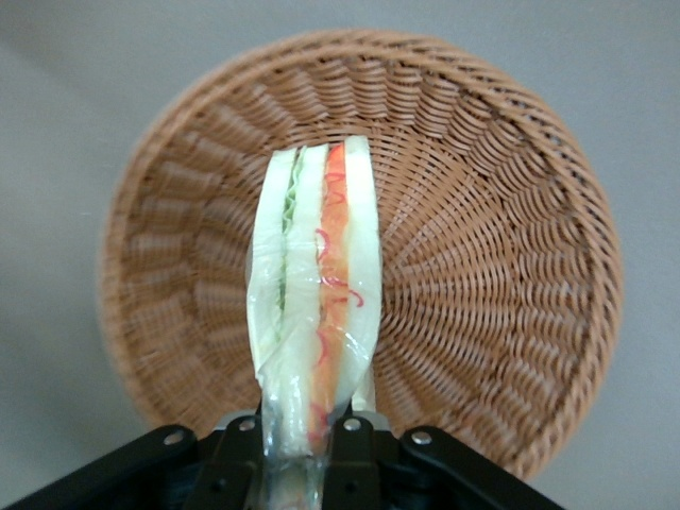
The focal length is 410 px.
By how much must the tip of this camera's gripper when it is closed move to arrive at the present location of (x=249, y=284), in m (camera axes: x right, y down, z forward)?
(-0.026, -0.043, 0.003)

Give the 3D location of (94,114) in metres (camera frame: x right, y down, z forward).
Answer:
(-0.168, -0.099, 0.277)

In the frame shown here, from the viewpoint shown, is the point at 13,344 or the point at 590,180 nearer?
the point at 590,180

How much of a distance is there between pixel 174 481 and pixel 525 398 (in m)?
0.215

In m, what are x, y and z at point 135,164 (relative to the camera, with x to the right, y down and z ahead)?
(-0.114, -0.053, 0.225)

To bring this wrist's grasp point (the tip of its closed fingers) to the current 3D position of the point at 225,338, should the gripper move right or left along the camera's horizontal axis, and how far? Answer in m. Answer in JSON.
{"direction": "left", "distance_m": 0.069}

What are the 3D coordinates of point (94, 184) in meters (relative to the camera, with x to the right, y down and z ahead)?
(-0.173, -0.053, 0.285)

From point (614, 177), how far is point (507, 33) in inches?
4.49

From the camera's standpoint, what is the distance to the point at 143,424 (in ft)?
1.034

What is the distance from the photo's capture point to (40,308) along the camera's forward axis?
0.304 m

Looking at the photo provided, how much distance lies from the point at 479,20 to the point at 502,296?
17.2 centimetres

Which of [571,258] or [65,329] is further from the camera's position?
[65,329]

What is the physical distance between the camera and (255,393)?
11.43 inches

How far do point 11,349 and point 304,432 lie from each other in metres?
0.306

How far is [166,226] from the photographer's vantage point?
0.254 meters

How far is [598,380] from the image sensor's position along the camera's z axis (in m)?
0.224

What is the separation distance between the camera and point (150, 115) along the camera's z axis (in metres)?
0.275

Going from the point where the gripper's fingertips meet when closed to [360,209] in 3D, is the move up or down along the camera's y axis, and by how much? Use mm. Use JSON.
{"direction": "up", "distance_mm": 72}

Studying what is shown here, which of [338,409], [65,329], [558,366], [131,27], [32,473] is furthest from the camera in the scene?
[32,473]

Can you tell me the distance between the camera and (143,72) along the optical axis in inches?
10.63

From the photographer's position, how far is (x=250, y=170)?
10.36 inches

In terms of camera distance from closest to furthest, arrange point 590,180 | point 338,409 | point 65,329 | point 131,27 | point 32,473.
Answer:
point 338,409 → point 590,180 → point 131,27 → point 65,329 → point 32,473

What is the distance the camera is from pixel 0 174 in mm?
288

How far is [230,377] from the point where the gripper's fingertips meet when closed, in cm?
14.4

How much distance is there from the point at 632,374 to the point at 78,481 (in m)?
0.325

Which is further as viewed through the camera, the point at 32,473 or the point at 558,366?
the point at 32,473

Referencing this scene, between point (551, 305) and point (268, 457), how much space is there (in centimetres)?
19.2
